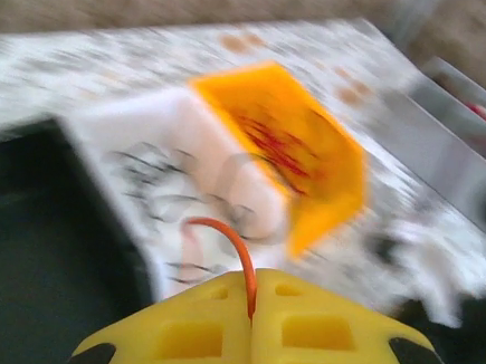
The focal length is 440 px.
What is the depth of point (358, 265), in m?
0.430
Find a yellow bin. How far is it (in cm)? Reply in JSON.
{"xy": [312, 160], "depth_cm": 46.2}
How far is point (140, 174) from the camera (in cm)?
40.8
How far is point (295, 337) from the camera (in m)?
0.073
